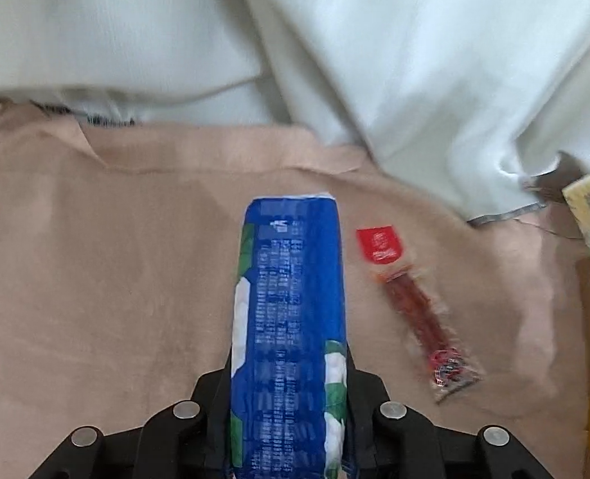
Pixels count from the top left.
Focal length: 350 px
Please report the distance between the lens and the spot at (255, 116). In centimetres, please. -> Around 27.5 cm.
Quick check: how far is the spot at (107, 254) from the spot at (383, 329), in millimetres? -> Around 193 mm.
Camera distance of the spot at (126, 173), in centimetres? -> Around 23.3 cm.
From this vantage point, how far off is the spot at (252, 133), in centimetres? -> Around 27.1 cm.
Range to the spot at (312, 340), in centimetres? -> Around 8.5 cm.
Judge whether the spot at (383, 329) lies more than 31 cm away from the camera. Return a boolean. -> False
